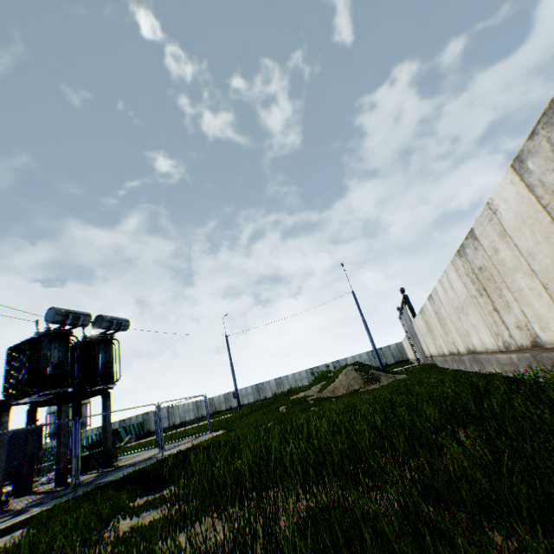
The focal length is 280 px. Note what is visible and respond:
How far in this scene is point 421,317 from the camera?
18.2 meters

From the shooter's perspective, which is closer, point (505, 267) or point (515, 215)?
point (515, 215)

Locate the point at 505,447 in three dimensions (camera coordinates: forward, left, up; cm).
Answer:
(286, -235, -176)

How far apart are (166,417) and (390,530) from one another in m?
48.0

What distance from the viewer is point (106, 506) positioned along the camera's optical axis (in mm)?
5512

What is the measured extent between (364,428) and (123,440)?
1842 inches

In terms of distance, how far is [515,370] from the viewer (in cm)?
723

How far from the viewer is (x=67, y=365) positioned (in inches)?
511

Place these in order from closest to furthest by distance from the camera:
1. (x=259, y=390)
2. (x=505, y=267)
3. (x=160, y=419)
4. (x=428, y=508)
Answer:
(x=428, y=508), (x=505, y=267), (x=160, y=419), (x=259, y=390)

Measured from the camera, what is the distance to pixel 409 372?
19.0m

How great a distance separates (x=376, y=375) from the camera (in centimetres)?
1886

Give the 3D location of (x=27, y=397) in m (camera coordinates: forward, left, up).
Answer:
(12.41, 11.19, -5.41)

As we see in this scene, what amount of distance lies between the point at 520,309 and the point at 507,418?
335cm

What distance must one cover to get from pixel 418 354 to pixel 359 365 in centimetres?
1183

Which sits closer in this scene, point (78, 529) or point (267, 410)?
point (78, 529)

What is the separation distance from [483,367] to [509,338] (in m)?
3.46

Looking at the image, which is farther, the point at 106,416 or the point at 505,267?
the point at 106,416

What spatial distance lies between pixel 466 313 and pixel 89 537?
35.7 feet

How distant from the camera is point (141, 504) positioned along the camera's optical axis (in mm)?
5691

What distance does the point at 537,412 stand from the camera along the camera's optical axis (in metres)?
3.46

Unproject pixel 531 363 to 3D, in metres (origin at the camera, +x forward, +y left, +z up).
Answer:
(6.31, -5.79, -1.98)

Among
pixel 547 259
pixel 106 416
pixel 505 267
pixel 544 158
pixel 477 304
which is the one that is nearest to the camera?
pixel 544 158

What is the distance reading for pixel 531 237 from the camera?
4.69 metres
